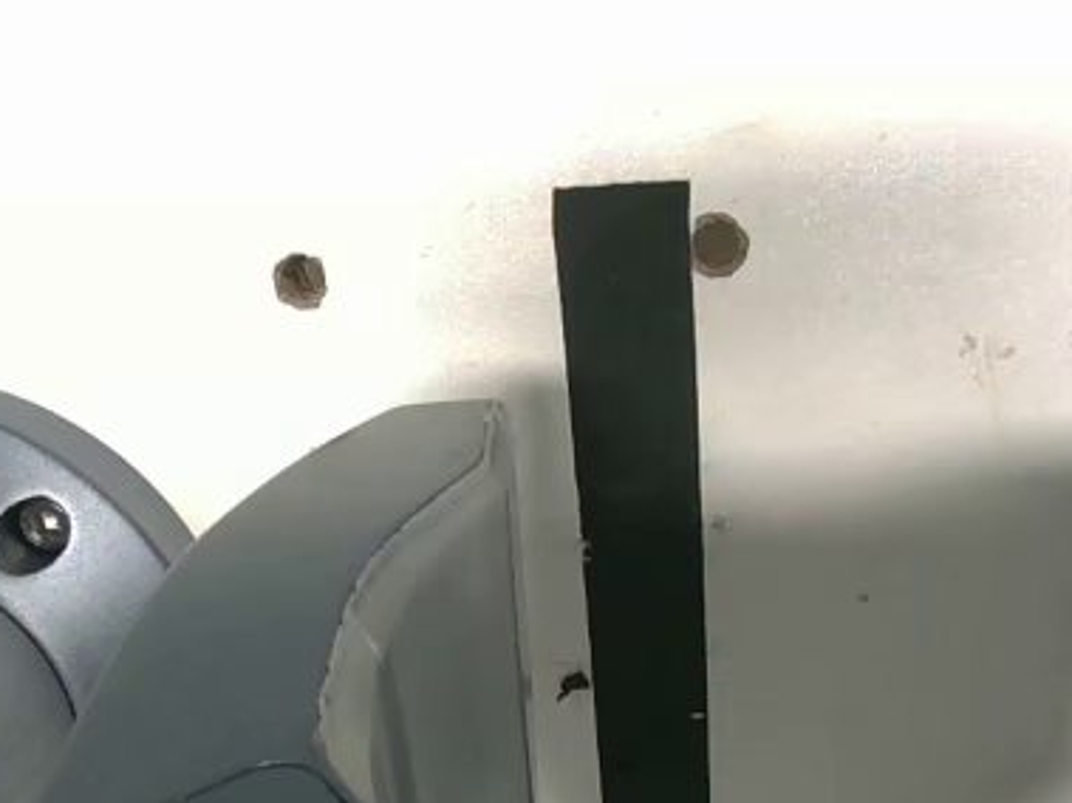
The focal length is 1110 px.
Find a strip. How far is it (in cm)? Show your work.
Pixel: (634, 516)
Opposite edges: (580, 517), (699, 511)
Apparent span = sqrt((699 - 580)^2 + (517 - 511)^2) = 119 px
Actual span: about 1.9 cm
Depth = focal length * actual span / apparent span = 1110 * 1.9 / 119 = 17.7 cm
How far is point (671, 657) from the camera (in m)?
0.192
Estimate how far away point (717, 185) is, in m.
0.159
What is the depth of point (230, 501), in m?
0.191
